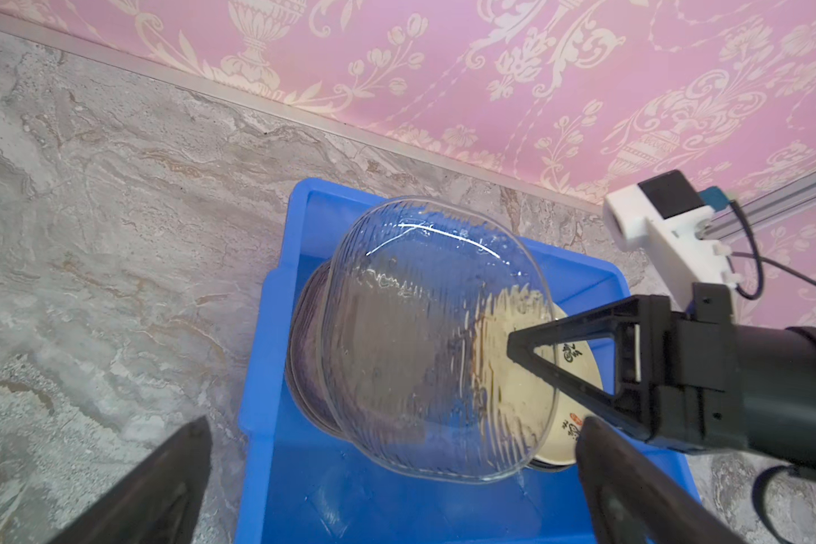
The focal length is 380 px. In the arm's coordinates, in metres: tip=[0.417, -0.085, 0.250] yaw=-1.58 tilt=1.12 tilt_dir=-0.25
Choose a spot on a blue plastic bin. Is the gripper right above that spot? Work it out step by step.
Blue plastic bin: at (332, 510)
Going straight down, the gripper lands at: (248, 477)
Error right in the picture ≈ 0.061 m
Error up in the picture ≈ -0.019 m
Picture right, in the arm's axes = (cos(yaw), sin(yaw)) = (cos(-1.58), sin(-1.58)) = (-0.009, -1.000)
Picture up, in the arm's axes = (-sin(yaw), cos(yaw)) = (1.000, -0.009)
Move = error right × picture right + error up × picture up = 0.061 × (-0.009, -1.000) + (-0.019) × (1.000, -0.009) = (-0.020, -0.061) m
Goal = tip + move = (0.417, -0.085) + (-0.020, -0.061) = (0.397, -0.146) m
Length of the move = √((-0.020)² + (-0.061)²) = 0.064 m
Lined up (within 0.02 m)? 0.064 ≥ 0.02, so no
